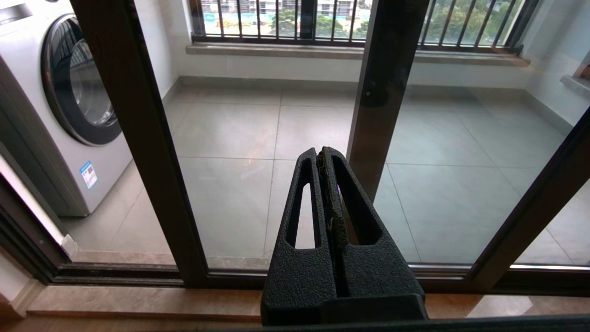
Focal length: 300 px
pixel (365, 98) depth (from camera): 58.4 cm
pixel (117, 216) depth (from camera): 127.4 cm
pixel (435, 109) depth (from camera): 60.3 cm
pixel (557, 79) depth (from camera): 56.1 cm
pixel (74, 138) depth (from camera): 109.4 cm
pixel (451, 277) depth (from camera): 101.2 cm
